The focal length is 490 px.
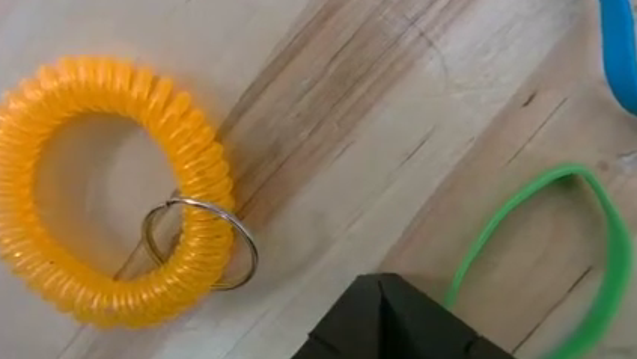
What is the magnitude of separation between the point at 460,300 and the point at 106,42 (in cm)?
9.2

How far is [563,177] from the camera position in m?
0.103

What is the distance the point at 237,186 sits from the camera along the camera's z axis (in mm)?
104

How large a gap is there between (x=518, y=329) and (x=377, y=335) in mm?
54

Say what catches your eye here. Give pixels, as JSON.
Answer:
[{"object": "green band", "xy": [556, 270]}]

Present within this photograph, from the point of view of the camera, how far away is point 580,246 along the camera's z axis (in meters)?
0.106

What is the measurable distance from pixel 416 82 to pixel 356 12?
18 mm

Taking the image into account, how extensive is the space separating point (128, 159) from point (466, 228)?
7.2 cm

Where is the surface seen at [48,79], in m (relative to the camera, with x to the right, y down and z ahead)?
(-0.050, -0.018, 0.092)

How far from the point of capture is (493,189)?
0.104 metres

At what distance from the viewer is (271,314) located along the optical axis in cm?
11.0

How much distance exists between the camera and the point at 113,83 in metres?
0.092

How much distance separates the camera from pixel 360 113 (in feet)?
0.329

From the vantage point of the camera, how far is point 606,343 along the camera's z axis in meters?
0.111

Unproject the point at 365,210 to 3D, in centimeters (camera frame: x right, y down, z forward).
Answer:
(1.0, 0.7, 10.5)
